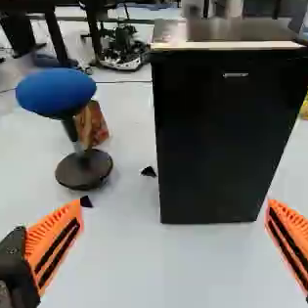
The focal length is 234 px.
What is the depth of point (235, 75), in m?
0.65
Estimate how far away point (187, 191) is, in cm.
96.5
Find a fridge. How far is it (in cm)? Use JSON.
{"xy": [227, 130], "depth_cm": 77.0}
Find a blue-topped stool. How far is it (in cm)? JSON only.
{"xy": [56, 93], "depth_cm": 92.4}
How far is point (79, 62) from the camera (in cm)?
280.2
